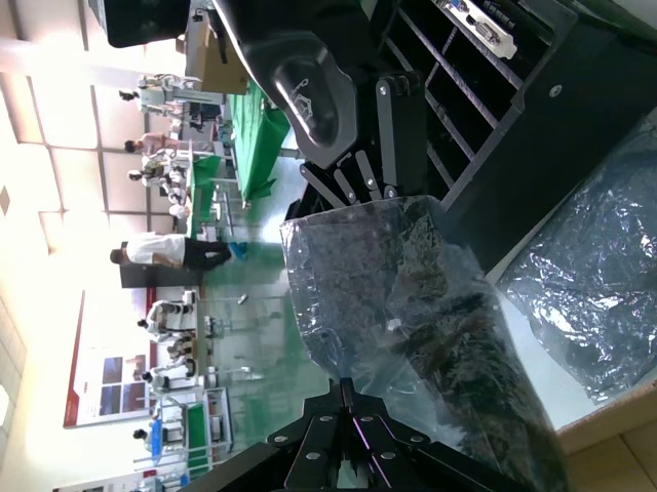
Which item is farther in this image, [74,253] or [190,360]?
[74,253]

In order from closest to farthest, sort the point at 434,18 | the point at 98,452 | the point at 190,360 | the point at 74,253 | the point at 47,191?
1. the point at 434,18
2. the point at 190,360
3. the point at 98,452
4. the point at 47,191
5. the point at 74,253

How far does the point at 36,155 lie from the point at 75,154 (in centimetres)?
60.4

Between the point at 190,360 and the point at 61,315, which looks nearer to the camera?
the point at 190,360

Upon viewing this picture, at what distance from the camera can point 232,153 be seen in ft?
20.087

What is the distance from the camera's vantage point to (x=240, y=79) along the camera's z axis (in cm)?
194.2

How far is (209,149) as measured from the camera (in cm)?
614.1

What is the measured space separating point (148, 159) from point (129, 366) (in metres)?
4.274

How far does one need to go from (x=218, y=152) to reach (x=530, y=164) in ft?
20.176

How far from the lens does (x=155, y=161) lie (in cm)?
578.9

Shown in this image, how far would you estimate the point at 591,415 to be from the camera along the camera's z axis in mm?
260

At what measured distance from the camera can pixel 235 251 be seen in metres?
6.112

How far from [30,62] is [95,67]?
79.5 centimetres

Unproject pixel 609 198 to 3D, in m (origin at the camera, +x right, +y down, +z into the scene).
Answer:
(0.274, -0.044, 0.385)

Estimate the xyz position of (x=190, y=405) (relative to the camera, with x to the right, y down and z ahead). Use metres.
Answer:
(-2.254, 2.690, 6.670)

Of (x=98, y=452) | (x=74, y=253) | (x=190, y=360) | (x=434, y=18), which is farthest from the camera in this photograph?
(x=74, y=253)

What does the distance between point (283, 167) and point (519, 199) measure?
12.174 feet

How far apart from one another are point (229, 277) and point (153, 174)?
6.366 feet

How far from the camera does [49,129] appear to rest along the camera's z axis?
6738mm

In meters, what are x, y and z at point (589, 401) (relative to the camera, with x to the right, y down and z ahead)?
(0.275, 0.164, 0.415)

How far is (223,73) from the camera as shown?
6.183ft

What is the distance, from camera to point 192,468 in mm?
5951

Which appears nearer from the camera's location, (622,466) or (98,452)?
(622,466)
